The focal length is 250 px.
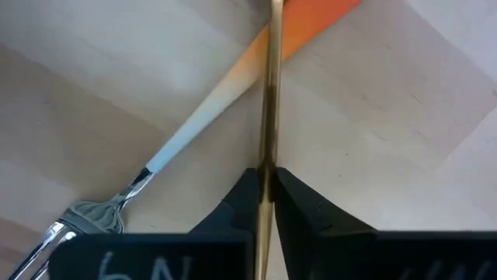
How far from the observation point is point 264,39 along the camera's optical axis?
9.7 centimetres

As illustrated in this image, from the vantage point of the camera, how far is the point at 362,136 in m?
0.115

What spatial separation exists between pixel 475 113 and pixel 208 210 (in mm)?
132

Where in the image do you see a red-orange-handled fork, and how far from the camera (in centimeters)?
[233,78], 10.1 centimeters

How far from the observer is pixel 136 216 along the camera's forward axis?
0.121 m

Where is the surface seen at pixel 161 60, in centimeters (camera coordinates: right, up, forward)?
(-3.3, 3.1, 9.9)

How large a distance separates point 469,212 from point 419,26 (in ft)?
0.339

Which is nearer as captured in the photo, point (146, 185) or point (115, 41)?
point (115, 41)

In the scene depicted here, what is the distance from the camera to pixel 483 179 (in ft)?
0.418

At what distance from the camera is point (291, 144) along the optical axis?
0.374 ft

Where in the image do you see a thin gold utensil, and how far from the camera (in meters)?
(270, 94), 0.102 meters

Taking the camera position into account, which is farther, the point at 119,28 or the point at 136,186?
the point at 136,186

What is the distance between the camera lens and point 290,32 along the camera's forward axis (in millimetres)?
96

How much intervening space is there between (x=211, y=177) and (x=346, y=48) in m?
0.079

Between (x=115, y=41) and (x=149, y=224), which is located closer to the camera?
(x=115, y=41)

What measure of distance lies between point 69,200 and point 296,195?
10.4 centimetres

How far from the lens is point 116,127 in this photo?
10.6 centimetres

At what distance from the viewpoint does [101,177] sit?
113 mm

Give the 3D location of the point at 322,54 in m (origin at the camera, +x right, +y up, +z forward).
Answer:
(0.030, 0.034, 0.101)
